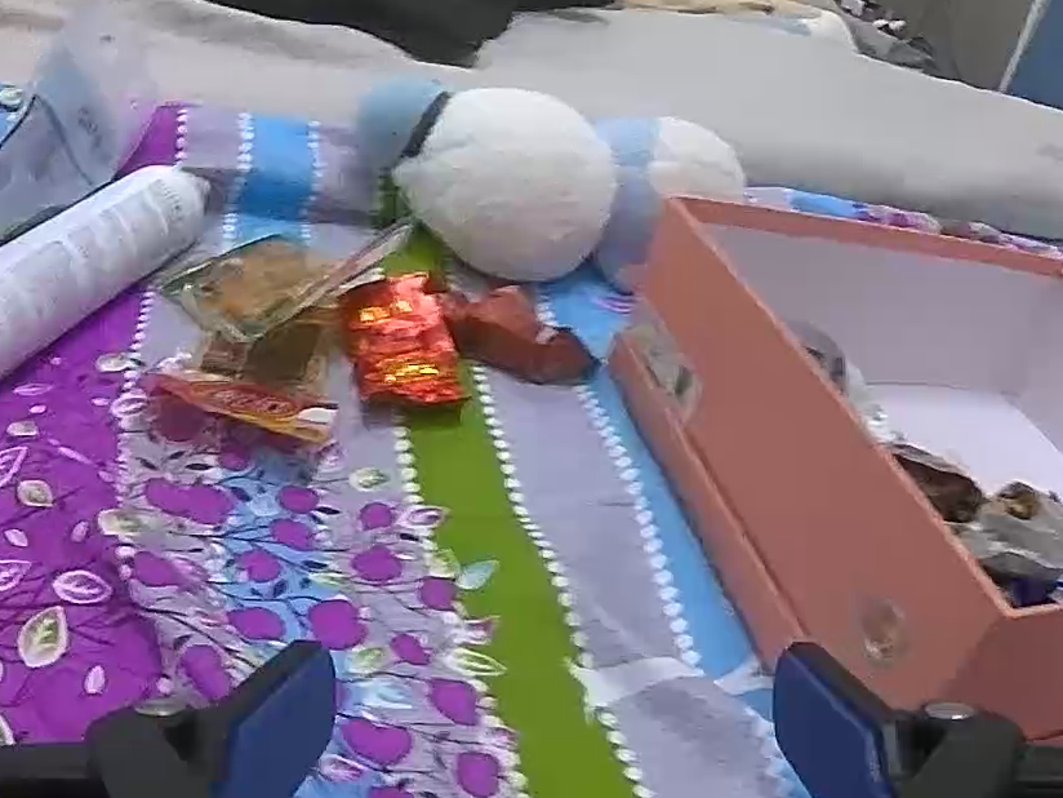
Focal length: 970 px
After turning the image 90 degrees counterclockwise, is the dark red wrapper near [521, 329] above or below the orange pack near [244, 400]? above
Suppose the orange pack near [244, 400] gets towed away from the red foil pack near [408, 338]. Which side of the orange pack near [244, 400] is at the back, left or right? right
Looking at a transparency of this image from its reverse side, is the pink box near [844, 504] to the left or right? left
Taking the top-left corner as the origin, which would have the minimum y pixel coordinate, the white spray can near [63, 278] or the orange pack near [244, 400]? the white spray can
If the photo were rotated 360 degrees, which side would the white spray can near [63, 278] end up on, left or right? left
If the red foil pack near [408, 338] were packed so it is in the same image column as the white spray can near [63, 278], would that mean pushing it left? yes
